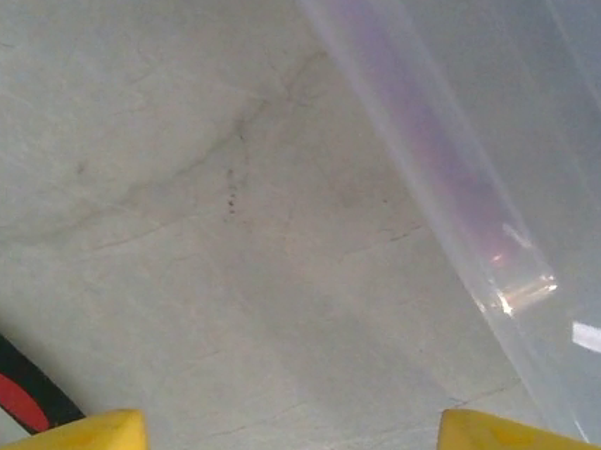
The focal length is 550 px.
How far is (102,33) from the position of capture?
0.668 feet

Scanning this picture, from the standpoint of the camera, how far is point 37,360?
0.21 meters

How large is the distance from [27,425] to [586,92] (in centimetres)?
24.9

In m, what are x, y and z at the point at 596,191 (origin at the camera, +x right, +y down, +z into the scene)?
(0.120, -0.013, 0.226)

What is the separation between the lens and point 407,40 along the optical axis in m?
0.22

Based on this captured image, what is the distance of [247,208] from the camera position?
21.8 centimetres

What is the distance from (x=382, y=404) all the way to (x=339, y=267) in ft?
0.21

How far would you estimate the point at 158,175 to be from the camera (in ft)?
0.69

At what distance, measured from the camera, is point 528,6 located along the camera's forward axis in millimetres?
216

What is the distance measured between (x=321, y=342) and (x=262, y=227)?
54 mm

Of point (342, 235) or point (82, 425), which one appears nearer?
point (82, 425)

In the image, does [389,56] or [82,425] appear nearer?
[82,425]

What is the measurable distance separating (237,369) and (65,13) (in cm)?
15.2

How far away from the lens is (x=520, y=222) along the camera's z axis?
22.9cm

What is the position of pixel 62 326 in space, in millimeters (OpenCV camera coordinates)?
(-94, 40, 214)

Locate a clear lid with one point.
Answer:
[579,103]

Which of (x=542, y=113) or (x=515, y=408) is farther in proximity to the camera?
(x=515, y=408)

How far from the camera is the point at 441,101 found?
22.2cm
